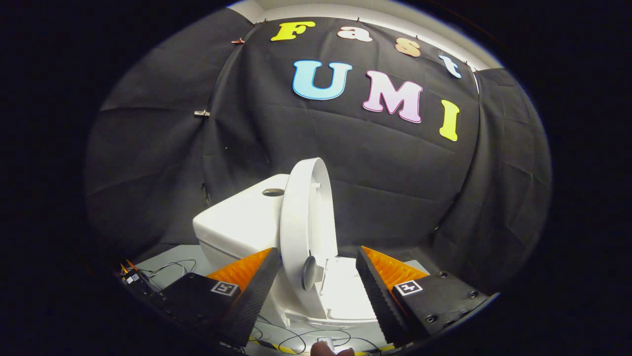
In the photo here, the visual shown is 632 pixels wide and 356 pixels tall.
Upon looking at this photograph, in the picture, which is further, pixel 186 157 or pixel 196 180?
pixel 196 180

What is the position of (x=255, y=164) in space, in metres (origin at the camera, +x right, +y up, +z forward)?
(-0.411, 0.111, 0.937)

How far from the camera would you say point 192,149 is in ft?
2.605

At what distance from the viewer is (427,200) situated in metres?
0.881

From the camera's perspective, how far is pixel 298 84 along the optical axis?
747 mm

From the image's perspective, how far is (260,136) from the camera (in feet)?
2.854

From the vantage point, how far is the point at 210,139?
857 millimetres

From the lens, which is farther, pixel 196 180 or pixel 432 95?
pixel 196 180

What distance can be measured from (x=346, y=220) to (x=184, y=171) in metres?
1.179

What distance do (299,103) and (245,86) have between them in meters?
0.413

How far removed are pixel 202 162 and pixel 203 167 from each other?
4.0cm

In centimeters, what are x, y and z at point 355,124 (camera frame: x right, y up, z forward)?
(18.9, 34.2, 79.5)

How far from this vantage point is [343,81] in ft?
2.365

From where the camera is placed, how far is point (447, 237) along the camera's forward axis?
0.847 m

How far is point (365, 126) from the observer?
79.1 centimetres

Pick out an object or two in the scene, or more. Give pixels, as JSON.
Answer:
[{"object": "seat", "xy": [345, 296]}, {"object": "cistern", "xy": [242, 220]}, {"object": "raised toilet lid", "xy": [308, 218]}]

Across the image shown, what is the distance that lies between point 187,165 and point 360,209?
3.996ft
